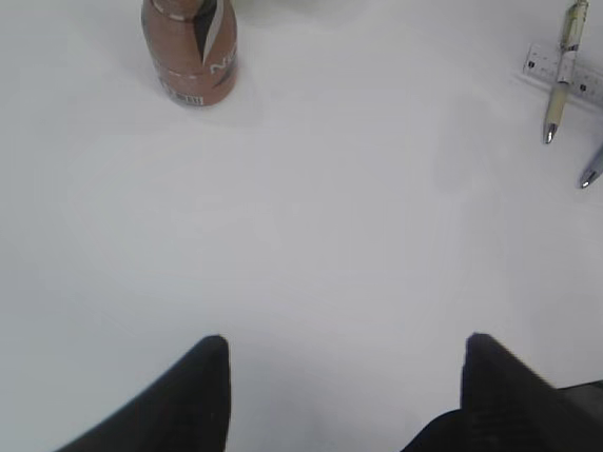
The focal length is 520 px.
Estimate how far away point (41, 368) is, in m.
0.342
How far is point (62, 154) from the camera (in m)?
0.367
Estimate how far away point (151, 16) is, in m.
0.294
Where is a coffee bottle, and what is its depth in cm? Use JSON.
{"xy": [191, 34], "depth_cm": 29.9}
